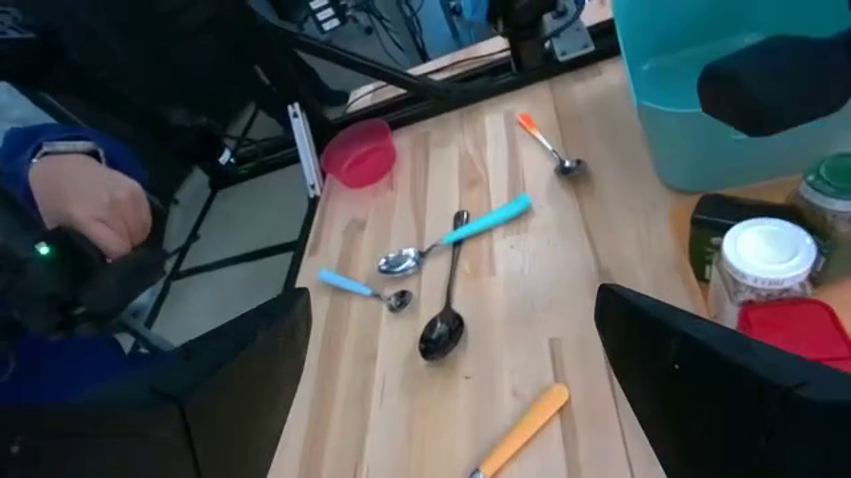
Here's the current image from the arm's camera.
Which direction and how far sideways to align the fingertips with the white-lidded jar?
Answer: That's 7.6 in right.
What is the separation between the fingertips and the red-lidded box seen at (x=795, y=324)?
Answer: Distance is 10.0 in.
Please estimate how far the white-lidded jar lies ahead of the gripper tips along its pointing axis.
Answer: That'd be 5.4 in.
